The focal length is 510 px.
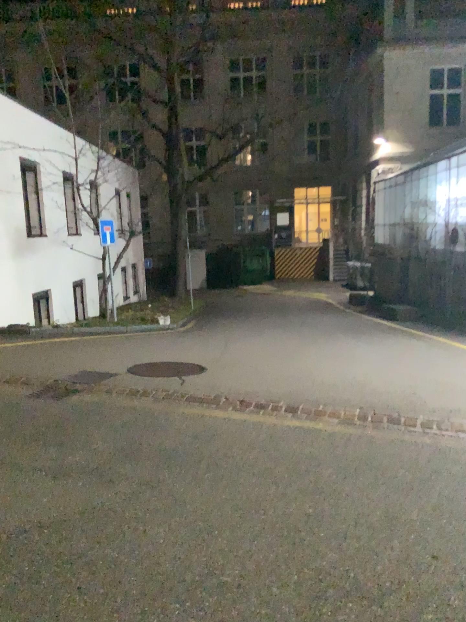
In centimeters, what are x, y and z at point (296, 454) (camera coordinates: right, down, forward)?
(48, 113, 385)

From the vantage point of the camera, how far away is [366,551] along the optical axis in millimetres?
2656

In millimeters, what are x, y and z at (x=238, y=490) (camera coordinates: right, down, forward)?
(38, 1192, 3283)

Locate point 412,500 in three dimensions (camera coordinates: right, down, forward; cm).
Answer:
(112, 121, 317)

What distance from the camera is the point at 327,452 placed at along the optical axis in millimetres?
3893

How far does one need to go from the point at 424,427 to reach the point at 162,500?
234 cm

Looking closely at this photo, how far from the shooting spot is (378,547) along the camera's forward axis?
270cm

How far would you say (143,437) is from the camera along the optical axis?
416cm

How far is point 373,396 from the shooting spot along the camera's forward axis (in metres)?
4.99

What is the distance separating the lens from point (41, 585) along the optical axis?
2391mm

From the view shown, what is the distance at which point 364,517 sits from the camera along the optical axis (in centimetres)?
298

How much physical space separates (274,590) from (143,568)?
2.12 ft

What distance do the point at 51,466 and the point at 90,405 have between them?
4.14 ft

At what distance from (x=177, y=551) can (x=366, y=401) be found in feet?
9.02

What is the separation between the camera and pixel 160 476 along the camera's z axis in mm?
3482

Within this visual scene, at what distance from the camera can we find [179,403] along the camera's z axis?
497 centimetres
